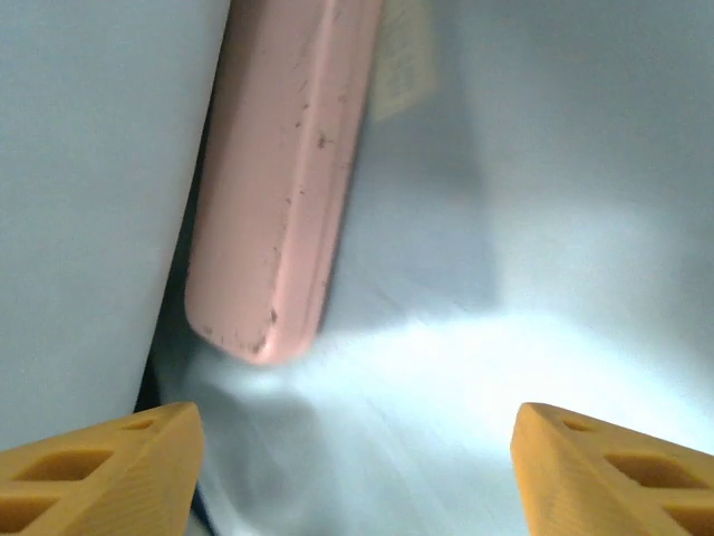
Q: If you stretched a string from the pink case at (285, 179) straight to the point at (314, 176), how long would it be?
A: 1.0 cm
Q: distance from camera to the pink case at (285, 179)?
A: 15.5 cm
Q: Looking at this photo, what's the depth of the point at (161, 491)?
A: 7.7 cm
